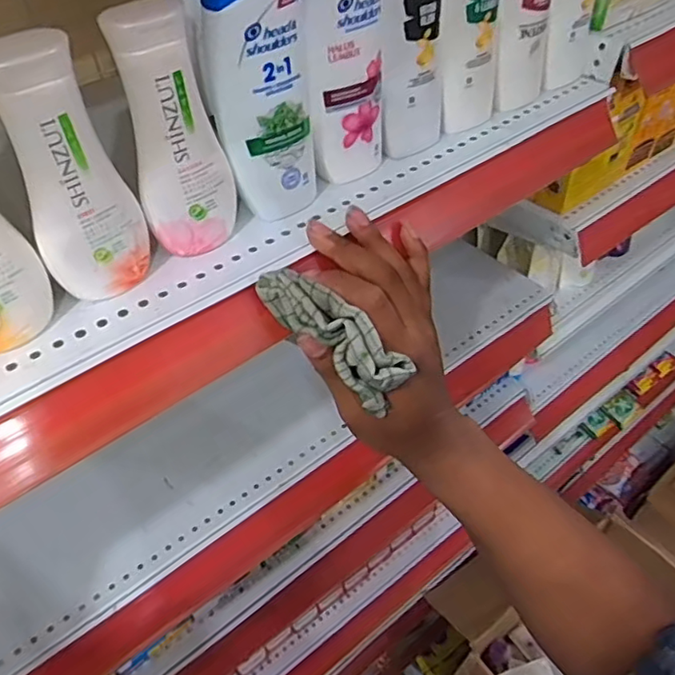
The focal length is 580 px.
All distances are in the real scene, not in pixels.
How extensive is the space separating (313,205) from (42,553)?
360mm

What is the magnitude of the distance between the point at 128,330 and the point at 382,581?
2.200 feet

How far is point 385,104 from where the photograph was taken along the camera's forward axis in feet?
1.311

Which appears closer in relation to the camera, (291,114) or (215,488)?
(291,114)

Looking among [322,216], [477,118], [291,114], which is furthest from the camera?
[477,118]

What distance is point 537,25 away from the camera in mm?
434

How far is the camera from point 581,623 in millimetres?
416

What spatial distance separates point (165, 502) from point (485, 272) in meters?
0.433

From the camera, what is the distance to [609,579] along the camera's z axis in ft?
1.411

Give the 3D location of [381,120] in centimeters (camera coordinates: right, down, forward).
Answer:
(3.0, -15.1, 40.6)

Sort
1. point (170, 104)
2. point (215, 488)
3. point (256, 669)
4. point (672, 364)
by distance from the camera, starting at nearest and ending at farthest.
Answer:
point (170, 104) → point (215, 488) → point (256, 669) → point (672, 364)

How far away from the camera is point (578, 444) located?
3.863 feet

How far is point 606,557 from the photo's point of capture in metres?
0.442

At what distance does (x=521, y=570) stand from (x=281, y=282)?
27.0 cm

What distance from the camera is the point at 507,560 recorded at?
42.0 centimetres

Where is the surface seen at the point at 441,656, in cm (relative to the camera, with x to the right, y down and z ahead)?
(23.9, 73.4, 134.6)

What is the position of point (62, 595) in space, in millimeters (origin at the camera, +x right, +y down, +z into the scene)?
(-216, 203, 460)

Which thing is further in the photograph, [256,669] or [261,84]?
[256,669]

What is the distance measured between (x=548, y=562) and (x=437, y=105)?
34.1 centimetres

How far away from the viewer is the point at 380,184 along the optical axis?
414 mm

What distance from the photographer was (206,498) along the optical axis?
51.4 centimetres

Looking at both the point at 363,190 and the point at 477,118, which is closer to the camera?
the point at 363,190

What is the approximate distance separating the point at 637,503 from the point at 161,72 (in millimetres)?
1735
